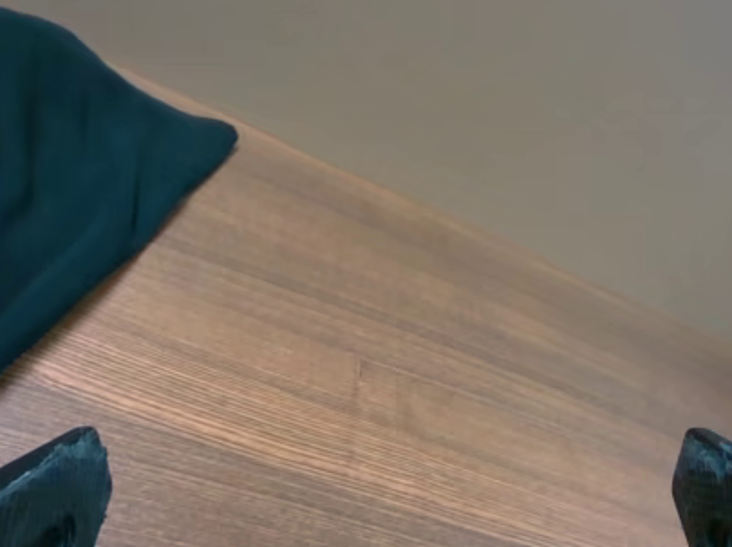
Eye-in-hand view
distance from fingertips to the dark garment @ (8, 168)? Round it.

34 cm

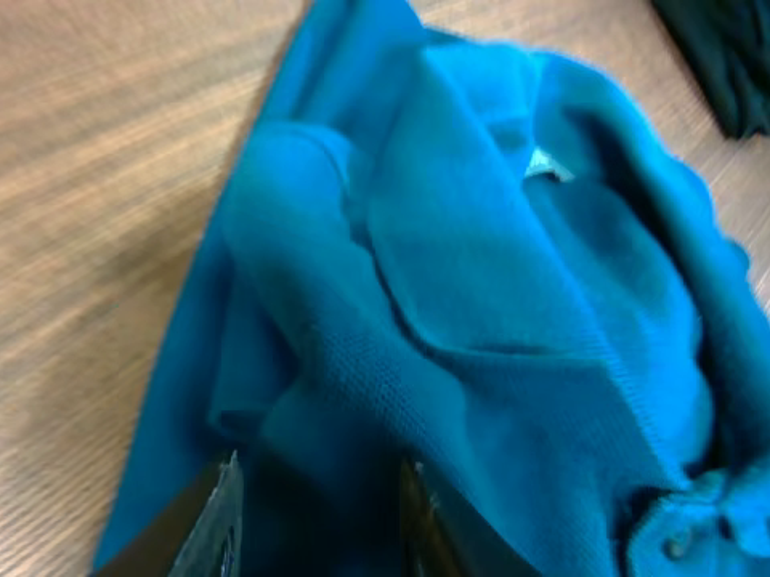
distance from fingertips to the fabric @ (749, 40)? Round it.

45 cm

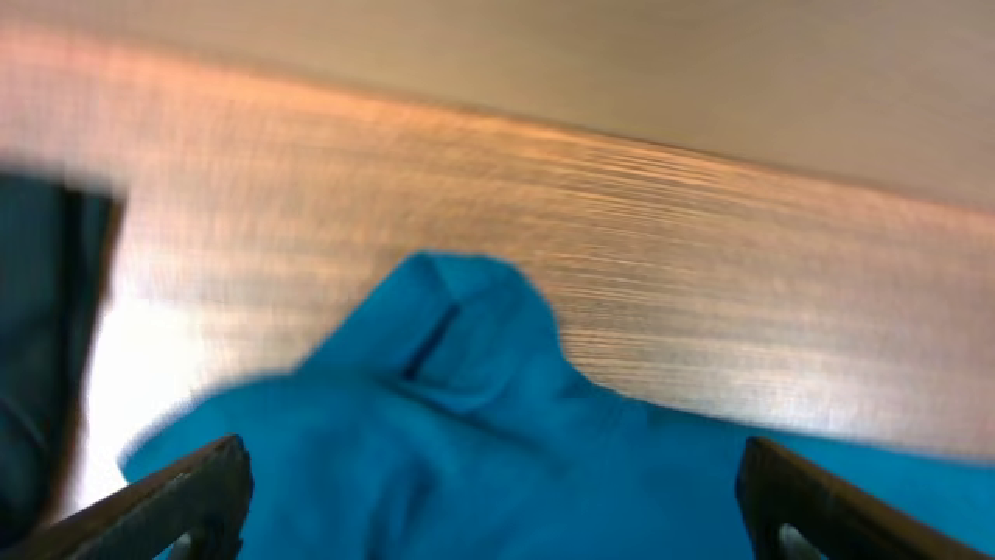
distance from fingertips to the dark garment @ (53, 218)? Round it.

17 cm

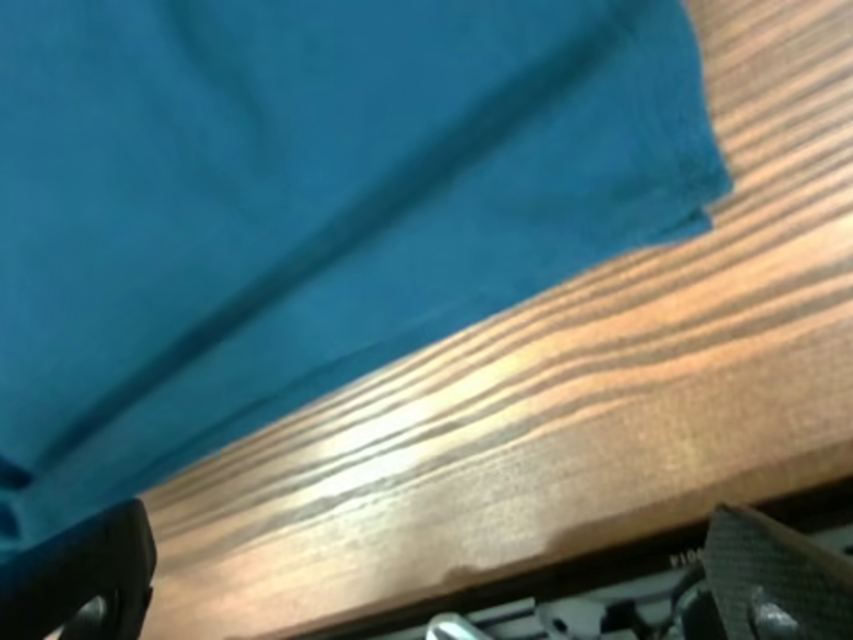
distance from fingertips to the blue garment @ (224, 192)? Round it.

20 cm

